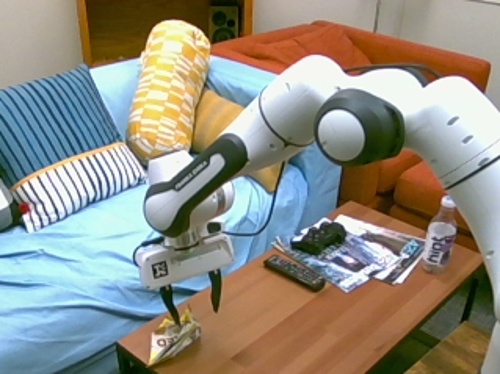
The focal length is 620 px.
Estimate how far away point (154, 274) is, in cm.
122.2
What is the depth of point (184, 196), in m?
1.030
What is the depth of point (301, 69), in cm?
88.8
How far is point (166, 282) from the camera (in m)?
1.238
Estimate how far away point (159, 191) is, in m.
1.057
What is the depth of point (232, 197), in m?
1.147
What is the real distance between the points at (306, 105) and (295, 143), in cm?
7.0
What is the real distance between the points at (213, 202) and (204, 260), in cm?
18.5
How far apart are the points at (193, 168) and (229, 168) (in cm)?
6.8
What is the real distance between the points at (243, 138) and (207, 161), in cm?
7.1
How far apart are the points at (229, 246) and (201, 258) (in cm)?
6.4
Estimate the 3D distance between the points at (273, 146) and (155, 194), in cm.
23.1
